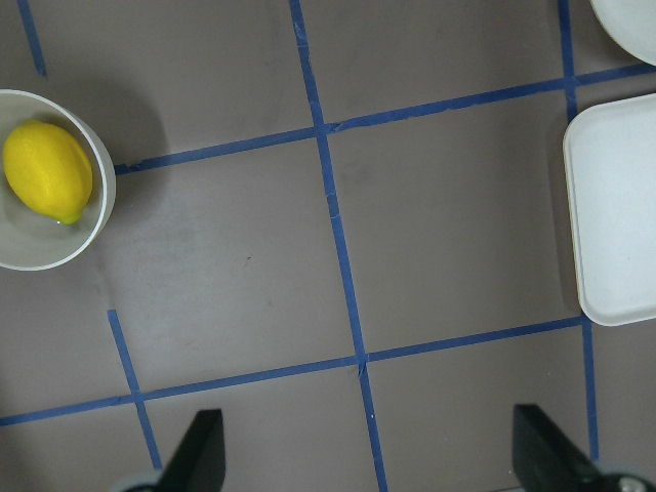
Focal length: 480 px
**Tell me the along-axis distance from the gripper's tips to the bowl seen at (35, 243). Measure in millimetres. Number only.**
298

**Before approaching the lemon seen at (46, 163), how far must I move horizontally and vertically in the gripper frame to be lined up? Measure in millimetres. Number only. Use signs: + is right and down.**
-254, -100

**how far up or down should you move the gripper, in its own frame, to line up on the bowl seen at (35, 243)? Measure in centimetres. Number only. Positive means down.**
-2.7

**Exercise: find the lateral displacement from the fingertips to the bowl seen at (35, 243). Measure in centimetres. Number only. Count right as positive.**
-29.5

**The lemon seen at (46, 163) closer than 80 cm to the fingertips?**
yes

